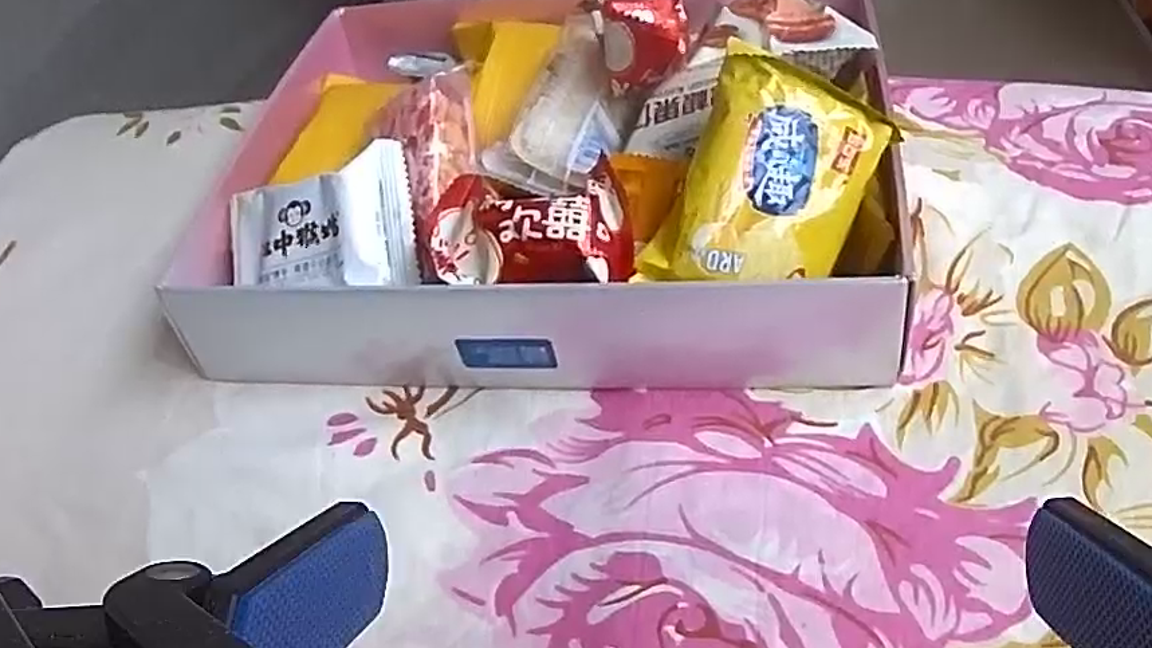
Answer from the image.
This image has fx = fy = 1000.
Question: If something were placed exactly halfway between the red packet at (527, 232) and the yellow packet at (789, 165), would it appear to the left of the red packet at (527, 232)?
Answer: no

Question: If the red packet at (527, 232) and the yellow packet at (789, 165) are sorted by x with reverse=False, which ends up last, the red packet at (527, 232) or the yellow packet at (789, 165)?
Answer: the yellow packet

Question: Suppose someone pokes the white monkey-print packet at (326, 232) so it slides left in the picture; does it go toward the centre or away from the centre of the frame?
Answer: away from the centre

